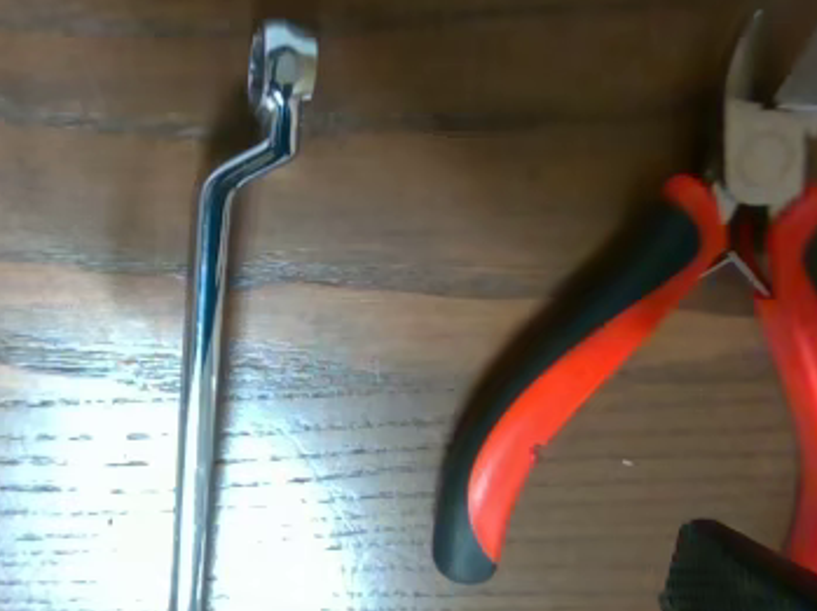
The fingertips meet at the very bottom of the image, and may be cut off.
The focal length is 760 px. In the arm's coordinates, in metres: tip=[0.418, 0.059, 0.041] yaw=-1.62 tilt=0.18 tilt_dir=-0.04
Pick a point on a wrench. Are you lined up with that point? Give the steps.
Wrench: pixel (207, 357)
Spot straight below the gripper: (298, 422)
Offset right in the picture ≈ -0.017 m
Offset up in the picture ≈ 0.014 m
Picture right, in the arm's axes = (cos(yaw), sin(yaw)) = (cos(-1.62), sin(-1.62)) = (-0.049, -0.999)
Picture up, in the arm's axes = (-sin(yaw), cos(yaw)) = (0.999, -0.049)
Move = offset right × picture right + offset up × picture up = -0.017 × (-0.049, -0.999) + 0.014 × (0.999, -0.049) = (0.015, 0.016) m
New position = tip + move = (0.418, 0.059) + (0.015, 0.016) = (0.433, 0.075) m
Distance to move = √(0.015² + 0.016²) = 0.022 m
Lined up (within 0.02 m)? 0.022 ≥ 0.02, so no
